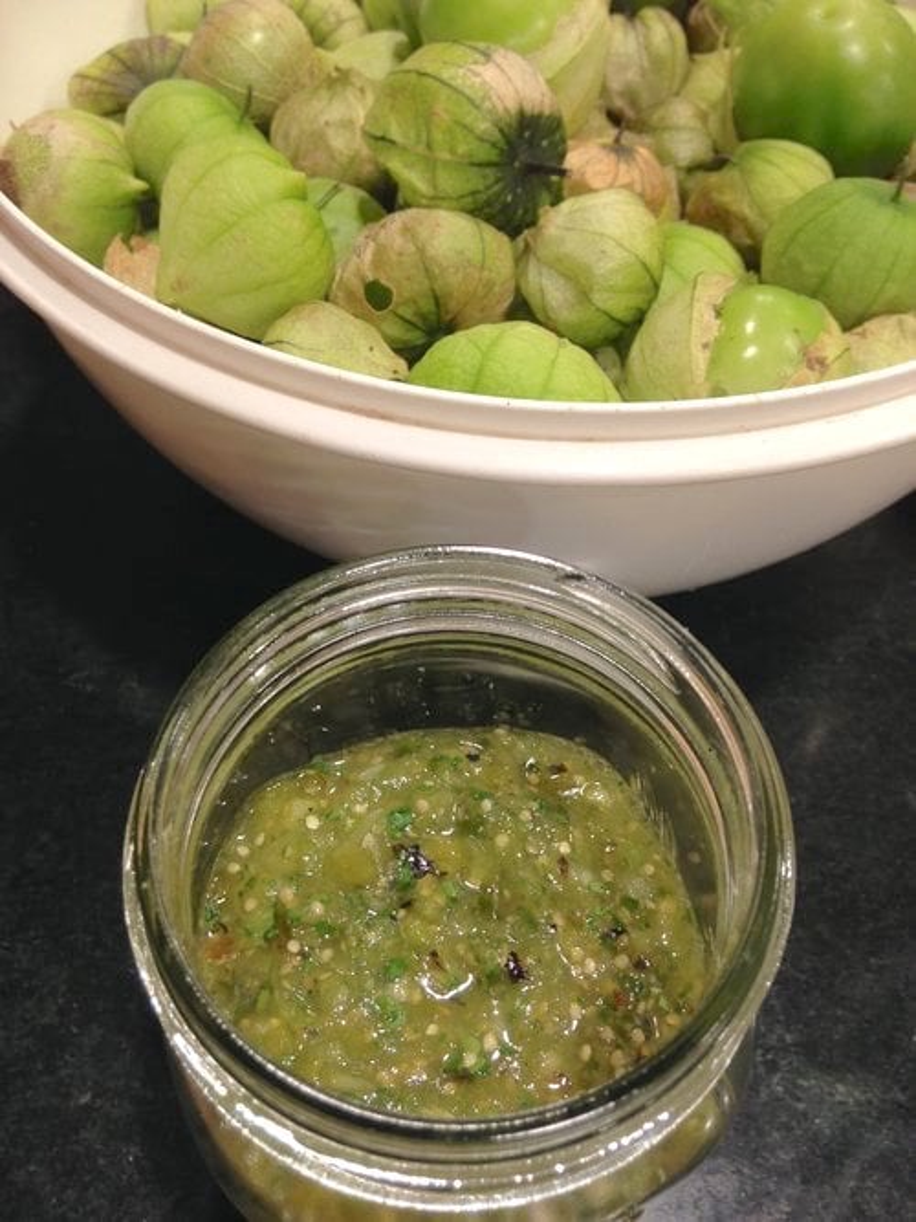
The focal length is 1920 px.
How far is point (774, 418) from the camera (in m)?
0.367
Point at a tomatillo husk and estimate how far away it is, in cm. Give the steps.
Pixel: (733, 341)
Edges: (629, 350), (841, 334)
Size in pixels = sqrt((841 - 629)^2 + (350 - 334)^2) = 213 px
Real size ≈ 4.4 cm
Depth = focal length * real size / size in pixels = 1920 * 4.4 / 213 = 39.7 cm
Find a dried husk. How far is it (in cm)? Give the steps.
Pixel: (513, 365)
Edges: (424, 356), (609, 378)
Size in pixels = sqrt((609 - 424)^2 + (378 - 356)^2) = 186 px
Real size ≈ 3.8 cm
Depth = focal length * real size / size in pixels = 1920 * 3.8 / 186 = 39.2 cm
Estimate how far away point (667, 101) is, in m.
0.476
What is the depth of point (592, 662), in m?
0.356
